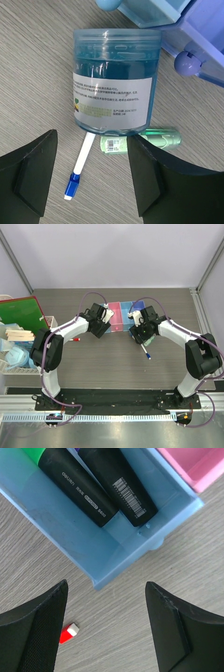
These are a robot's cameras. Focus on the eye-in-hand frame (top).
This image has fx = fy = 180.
> Which direction and how far sideways to align the fingertips with the small green bottle seen at (156, 140) in inches? Answer in JSON. Count left as positive.
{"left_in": -2.6}
> Which direction and how far sideways to align the fingertips with the round blue jar seen at (113, 81) in inches? Answer in JSON. Positive means left.
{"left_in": -0.6}
> Which direction and how far sideways to align the fingertips with the blue-capped white marker seen at (80, 165) in inches? Answer in JSON. Use signs: + is left.
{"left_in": 0.5}
> How far in front of the end effector tip, along its axis, is the round blue jar seen at (113, 81) in inches? Answer in JSON.
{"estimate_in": 0.3}
